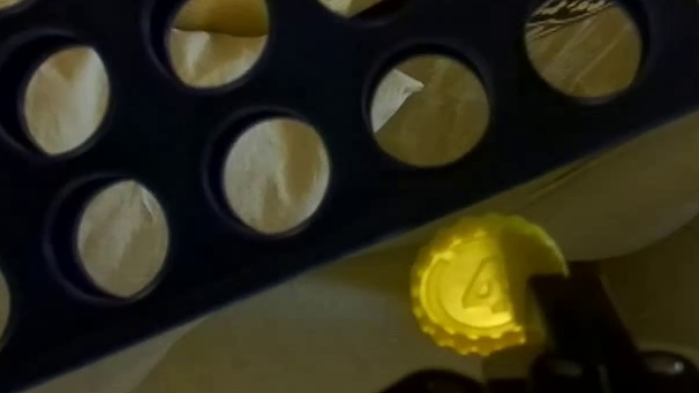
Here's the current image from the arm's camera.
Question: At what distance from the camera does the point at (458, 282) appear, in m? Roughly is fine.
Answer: 0.17 meters

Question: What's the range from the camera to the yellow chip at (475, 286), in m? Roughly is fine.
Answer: 0.17 meters

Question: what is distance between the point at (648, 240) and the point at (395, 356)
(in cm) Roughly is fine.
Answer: 53 centimeters

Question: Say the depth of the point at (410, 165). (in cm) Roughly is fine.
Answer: 17 centimeters

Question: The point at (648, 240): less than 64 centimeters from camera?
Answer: no

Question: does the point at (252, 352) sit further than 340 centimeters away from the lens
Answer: no

